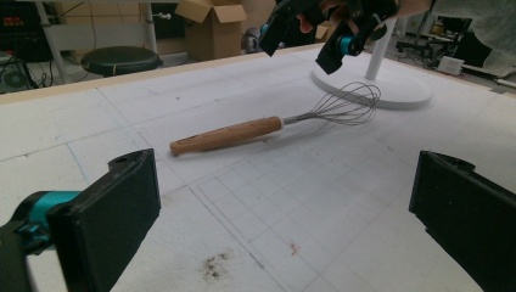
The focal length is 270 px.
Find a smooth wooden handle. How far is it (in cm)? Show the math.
Location: (220, 136)
Edge pixels: (170, 150), (281, 122)
Apparent size = √((281 - 170)² + (150 - 122)²) = 114 px
Actual size ≈ 12.1 cm
Depth = focal length × actual size / apparent size = 270 × 12.1 / 114 = 28.7 cm
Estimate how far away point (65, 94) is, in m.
0.359
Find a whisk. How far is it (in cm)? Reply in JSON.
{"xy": [346, 106], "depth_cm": 40.0}
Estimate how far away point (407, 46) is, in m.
2.837
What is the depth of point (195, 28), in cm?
232.3
